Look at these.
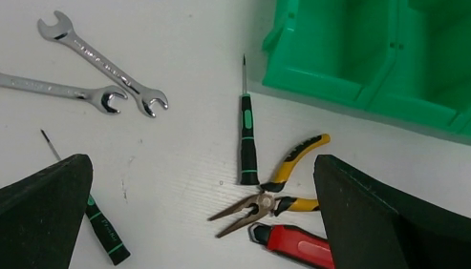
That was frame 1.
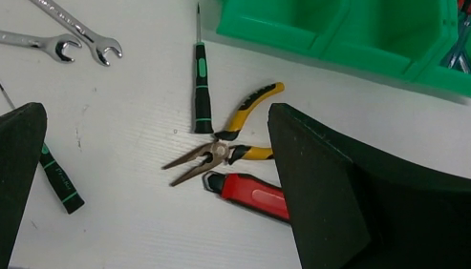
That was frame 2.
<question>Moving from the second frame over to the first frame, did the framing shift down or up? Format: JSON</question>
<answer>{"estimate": "up"}</answer>
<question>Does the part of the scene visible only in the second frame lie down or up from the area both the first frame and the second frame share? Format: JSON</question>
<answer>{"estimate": "down"}</answer>
